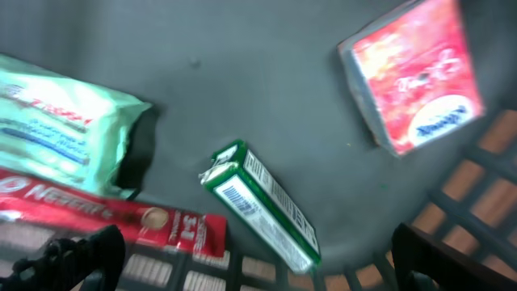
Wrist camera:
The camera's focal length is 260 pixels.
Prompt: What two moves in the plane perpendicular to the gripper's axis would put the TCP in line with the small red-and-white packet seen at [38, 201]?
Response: left: 4.9 in, down: 0.8 in

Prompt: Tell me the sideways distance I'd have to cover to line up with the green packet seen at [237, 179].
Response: left: 0.4 in

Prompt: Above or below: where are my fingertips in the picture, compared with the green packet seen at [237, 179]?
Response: below

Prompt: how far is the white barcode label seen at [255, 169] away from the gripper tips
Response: approximately 2.8 in

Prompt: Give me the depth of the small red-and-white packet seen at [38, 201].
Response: approximately 5.8 in

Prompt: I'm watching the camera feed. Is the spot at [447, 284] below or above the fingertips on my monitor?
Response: below

